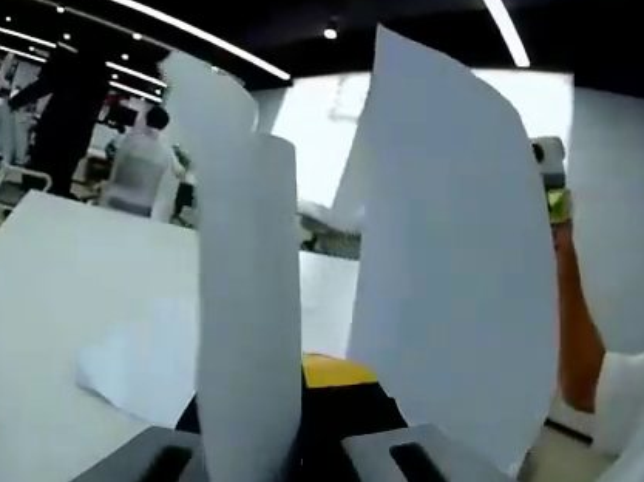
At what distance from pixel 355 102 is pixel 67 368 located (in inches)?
158.42

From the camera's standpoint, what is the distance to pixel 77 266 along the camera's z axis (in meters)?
0.474

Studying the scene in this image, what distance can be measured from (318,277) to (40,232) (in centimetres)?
87.6

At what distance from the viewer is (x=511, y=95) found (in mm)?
2394

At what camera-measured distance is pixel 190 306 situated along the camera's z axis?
0.553 metres

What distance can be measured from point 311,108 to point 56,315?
4.523 metres

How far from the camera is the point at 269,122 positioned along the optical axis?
5088 mm

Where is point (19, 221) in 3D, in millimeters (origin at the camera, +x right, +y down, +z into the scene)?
(-655, -17, 481)

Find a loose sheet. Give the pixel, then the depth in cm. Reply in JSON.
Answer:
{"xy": [145, 360], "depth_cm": 34.8}

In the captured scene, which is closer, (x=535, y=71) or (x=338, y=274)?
(x=338, y=274)

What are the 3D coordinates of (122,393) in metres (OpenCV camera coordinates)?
(-0.204, 0.171, 0.273)

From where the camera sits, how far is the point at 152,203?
226.6 centimetres

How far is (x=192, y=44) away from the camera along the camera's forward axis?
4163mm

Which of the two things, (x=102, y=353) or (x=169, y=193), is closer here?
(x=102, y=353)

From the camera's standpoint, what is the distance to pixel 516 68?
7.717ft

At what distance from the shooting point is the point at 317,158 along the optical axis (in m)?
4.086

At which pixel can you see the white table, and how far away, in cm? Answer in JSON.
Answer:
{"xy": [51, 292], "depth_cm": 35.7}

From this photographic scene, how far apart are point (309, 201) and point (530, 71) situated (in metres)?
2.803

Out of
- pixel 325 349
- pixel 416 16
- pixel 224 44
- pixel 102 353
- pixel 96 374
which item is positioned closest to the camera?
pixel 96 374
